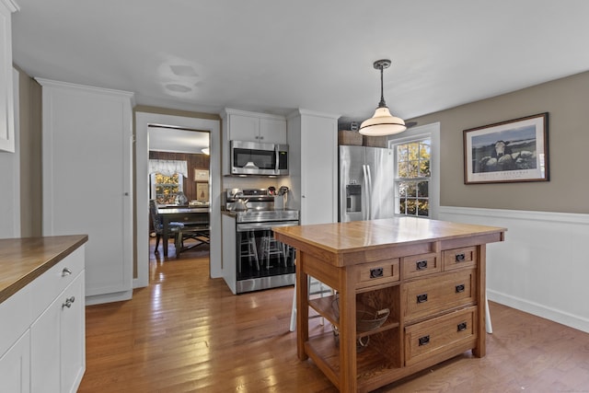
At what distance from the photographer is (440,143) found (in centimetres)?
363

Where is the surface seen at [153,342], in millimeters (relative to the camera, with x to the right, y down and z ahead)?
(-1098, 1137, 2188)

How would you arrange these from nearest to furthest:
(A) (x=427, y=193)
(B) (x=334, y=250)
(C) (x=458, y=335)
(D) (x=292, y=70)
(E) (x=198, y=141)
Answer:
(B) (x=334, y=250) < (C) (x=458, y=335) < (D) (x=292, y=70) < (A) (x=427, y=193) < (E) (x=198, y=141)

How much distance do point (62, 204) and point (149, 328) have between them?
1.50m

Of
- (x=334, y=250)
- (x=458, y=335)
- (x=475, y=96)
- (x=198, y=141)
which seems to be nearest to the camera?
(x=334, y=250)

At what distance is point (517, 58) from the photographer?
7.19 feet

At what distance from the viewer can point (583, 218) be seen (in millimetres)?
2408

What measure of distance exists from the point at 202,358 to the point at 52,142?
2457 millimetres

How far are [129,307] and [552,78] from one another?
4.58 metres

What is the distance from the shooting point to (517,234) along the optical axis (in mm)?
2869

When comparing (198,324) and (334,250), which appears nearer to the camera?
(334,250)

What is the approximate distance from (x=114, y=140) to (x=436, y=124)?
12.5 ft

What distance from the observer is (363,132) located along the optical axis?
2305mm

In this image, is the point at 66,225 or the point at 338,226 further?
the point at 66,225

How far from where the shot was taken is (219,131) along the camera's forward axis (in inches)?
152

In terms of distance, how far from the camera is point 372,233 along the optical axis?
74.1 inches

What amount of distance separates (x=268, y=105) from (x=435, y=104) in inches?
78.6

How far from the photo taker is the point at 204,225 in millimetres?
5547

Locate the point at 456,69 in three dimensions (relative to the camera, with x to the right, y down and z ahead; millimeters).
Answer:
(1385, -1083, 2400)

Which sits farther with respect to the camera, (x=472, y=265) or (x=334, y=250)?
(x=472, y=265)

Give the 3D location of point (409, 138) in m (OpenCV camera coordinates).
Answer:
(1.66, -0.83, 4.04)

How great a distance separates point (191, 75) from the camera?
2529 millimetres

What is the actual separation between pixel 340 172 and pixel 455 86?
1.65 m
